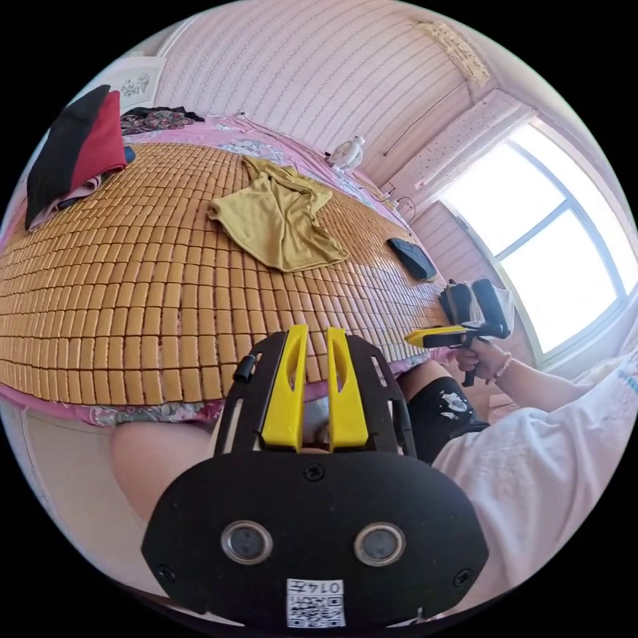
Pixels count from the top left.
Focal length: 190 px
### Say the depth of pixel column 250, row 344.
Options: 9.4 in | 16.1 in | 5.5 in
9.4 in

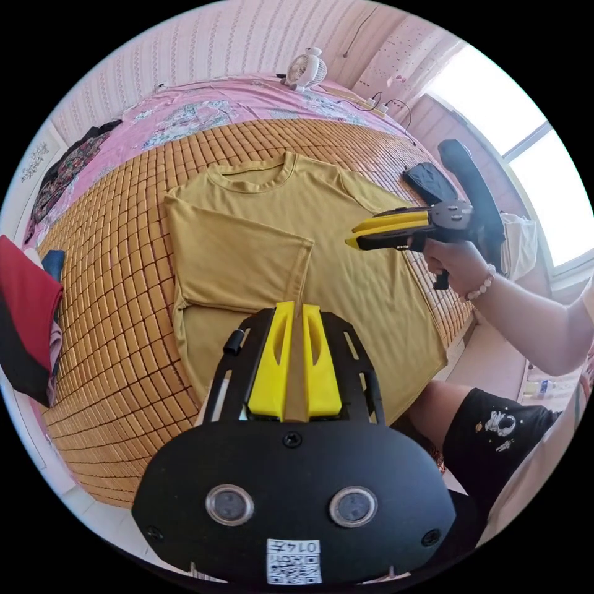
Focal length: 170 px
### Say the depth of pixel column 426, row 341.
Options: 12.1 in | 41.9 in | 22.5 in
12.1 in

